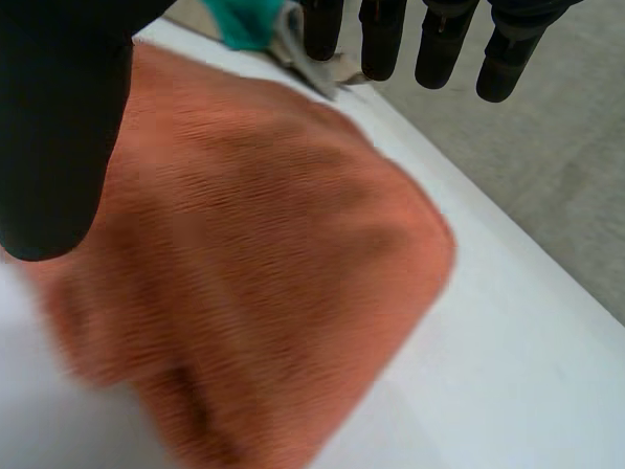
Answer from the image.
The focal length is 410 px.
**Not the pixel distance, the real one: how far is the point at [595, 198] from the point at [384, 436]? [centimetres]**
58.8 cm.

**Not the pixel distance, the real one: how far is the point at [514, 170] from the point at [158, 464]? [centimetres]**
68.5 cm.

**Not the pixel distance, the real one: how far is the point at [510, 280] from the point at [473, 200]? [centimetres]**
20.9 cm.

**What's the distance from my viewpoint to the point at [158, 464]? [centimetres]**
14.1 cm.

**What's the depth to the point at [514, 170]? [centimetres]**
67.8 cm.

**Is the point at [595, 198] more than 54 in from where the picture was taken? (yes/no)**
No.

